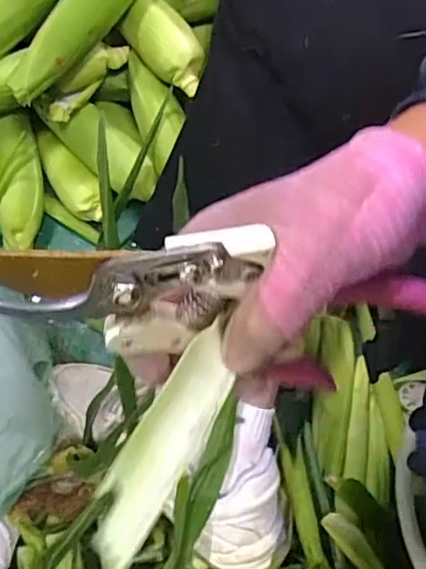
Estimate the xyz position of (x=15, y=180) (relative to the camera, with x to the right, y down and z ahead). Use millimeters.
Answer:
(-223, -117, 659)

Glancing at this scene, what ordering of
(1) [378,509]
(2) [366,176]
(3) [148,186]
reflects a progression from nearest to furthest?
(2) [366,176]
(1) [378,509]
(3) [148,186]

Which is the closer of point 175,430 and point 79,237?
point 175,430

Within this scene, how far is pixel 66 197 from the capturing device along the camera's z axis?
69.5 centimetres

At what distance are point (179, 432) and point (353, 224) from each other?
10.1 cm

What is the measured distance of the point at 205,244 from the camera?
0.233 meters

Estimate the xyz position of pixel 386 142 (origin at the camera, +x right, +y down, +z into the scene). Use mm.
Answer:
(72, -60, 265)

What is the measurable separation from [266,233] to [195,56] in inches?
18.60

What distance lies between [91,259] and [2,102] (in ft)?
1.557

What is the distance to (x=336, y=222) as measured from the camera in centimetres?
23.5

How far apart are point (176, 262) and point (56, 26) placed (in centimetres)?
47.5

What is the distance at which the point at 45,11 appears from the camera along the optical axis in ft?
2.038

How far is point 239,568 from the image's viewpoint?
1.800 ft

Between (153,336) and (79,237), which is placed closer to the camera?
(153,336)

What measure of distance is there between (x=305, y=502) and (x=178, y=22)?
0.507m

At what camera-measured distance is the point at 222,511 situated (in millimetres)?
524

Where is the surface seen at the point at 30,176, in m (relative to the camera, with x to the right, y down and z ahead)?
(-0.208, -0.123, 0.666)

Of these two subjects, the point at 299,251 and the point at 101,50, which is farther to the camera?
the point at 101,50

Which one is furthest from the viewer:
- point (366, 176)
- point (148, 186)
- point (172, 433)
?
point (148, 186)

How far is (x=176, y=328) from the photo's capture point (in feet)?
0.842

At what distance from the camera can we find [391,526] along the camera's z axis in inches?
23.69

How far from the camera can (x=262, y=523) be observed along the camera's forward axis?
0.533 m

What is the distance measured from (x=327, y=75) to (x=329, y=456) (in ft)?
1.162
